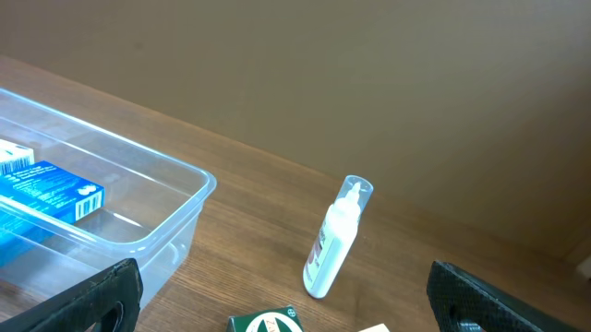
breadth of the bottle at pixel (337,234): 3.6 centimetres
the bottle at pixel (337,234) to the white label at pixel (317,257) straight line: 4.5 centimetres
the bottle at pixel (337,234) depth estimate: 29.5 centimetres
